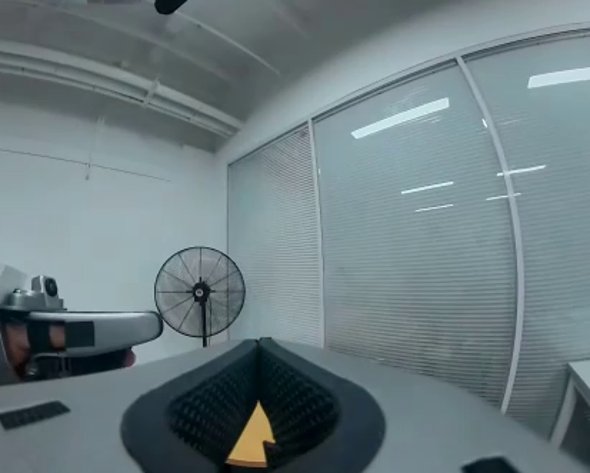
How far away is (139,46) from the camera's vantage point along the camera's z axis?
1431 millimetres

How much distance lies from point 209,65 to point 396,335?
2.806m

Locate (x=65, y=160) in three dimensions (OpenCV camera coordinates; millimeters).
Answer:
(-1857, -640, 1123)

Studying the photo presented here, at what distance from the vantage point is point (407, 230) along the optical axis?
1123 millimetres

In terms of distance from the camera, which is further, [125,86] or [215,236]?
[215,236]

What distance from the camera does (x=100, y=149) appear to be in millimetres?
1370

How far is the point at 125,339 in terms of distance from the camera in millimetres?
123

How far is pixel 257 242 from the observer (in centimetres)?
181.5

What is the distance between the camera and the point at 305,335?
1.454m

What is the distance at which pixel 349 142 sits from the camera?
136.3cm

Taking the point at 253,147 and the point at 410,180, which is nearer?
the point at 410,180

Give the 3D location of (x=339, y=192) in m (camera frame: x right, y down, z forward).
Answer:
(0.288, -0.283, 1.389)

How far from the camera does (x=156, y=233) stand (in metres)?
1.715

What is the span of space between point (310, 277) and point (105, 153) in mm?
2049

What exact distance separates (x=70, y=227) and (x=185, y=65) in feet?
6.805

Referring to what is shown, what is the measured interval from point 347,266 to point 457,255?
1.969ft

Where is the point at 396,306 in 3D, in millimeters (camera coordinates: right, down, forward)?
(554, 373, 1122)

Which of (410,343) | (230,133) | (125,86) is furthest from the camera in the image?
(230,133)

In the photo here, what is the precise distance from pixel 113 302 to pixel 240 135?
2.008m

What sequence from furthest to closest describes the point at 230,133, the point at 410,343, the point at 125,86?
the point at 230,133, the point at 125,86, the point at 410,343

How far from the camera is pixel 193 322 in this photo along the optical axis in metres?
1.639

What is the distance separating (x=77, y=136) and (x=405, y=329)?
110.09 inches

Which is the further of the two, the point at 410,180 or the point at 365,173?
the point at 365,173
